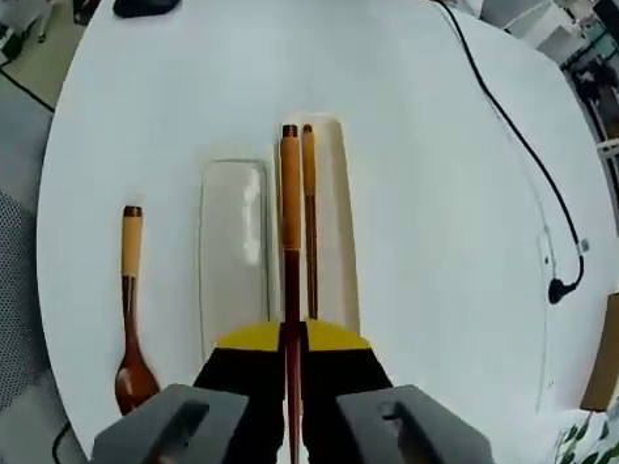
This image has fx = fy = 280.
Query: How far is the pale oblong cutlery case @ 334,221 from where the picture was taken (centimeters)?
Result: 21.6
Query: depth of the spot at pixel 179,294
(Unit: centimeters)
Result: 18.9
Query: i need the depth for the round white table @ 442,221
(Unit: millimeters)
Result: 253
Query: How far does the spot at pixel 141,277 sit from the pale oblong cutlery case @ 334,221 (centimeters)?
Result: 15.8
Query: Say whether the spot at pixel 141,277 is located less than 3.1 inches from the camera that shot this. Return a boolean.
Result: False
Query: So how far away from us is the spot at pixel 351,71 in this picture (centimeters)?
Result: 26.0
